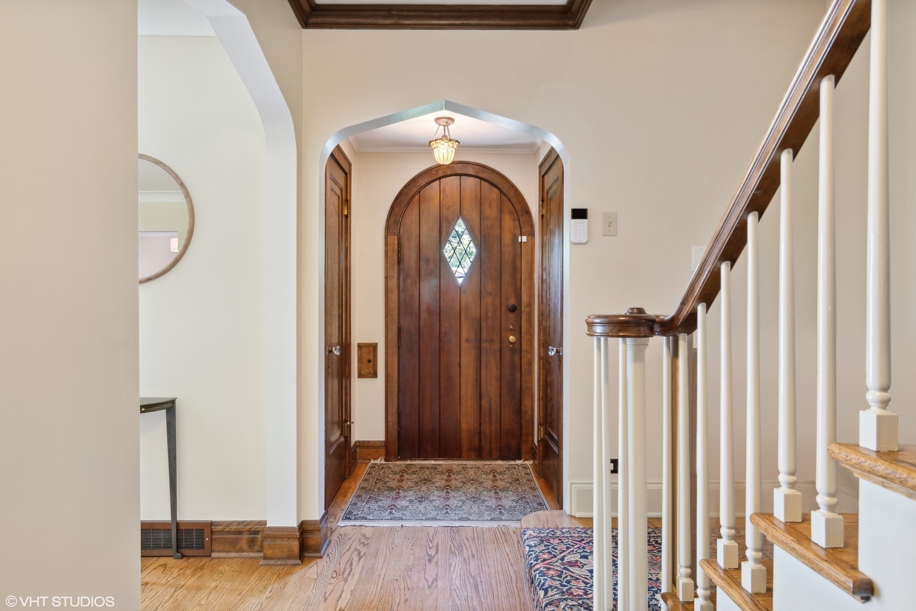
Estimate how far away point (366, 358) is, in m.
3.99
